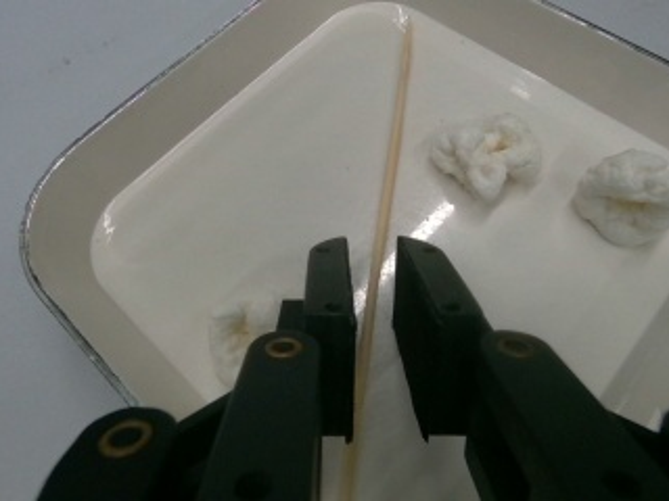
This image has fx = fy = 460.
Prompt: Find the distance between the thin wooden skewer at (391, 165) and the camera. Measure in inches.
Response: Approximately 5.2 inches.

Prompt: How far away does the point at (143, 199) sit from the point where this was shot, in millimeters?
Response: Approximately 131 millimeters.

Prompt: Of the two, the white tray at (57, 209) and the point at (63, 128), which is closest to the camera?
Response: The white tray at (57, 209).

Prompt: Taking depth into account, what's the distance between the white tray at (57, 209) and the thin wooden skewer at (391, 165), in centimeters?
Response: Approximately 9.1 centimeters.

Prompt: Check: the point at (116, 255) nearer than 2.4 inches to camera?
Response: No.

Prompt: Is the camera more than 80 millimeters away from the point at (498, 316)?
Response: Yes.

